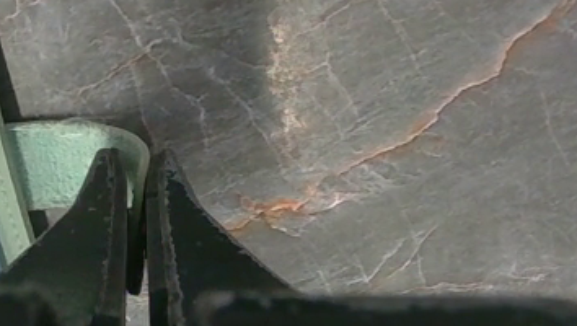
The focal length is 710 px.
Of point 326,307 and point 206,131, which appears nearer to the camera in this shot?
point 326,307

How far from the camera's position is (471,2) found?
148mm

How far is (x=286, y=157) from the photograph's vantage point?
16.0cm

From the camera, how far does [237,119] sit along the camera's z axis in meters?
0.154

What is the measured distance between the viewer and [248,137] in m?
0.156

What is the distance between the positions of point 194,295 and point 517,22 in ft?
0.334

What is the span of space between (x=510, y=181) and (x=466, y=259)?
22 mm

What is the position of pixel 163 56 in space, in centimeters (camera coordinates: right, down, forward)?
(-2.6, -2.2, 14.4)

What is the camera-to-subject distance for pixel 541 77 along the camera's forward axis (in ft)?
0.521

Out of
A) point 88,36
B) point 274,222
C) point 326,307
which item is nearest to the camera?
point 326,307

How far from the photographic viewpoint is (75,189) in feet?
0.501

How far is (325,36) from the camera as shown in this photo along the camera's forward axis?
0.483 ft

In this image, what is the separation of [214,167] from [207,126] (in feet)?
0.034

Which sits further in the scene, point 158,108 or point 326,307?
point 158,108

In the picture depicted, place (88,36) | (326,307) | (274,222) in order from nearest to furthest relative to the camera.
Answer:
(326,307), (88,36), (274,222)

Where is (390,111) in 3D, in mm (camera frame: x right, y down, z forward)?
(21, -11, 158)

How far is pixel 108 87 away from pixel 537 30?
89 millimetres

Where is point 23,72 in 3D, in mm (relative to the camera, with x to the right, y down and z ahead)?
(-56, -19, 141)

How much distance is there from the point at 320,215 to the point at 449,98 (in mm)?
39

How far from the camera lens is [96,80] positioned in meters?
0.144

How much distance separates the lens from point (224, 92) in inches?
5.91

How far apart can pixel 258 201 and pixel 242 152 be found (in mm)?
13
